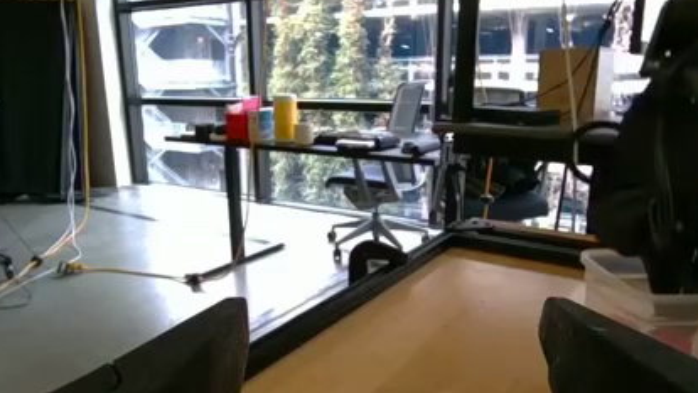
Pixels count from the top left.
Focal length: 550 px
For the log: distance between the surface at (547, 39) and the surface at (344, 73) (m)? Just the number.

1.246

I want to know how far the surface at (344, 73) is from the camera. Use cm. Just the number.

357.4

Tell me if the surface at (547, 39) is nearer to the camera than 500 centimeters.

yes

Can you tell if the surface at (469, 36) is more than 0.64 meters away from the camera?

yes

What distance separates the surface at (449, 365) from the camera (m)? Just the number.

0.473

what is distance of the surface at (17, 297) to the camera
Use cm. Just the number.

258.7

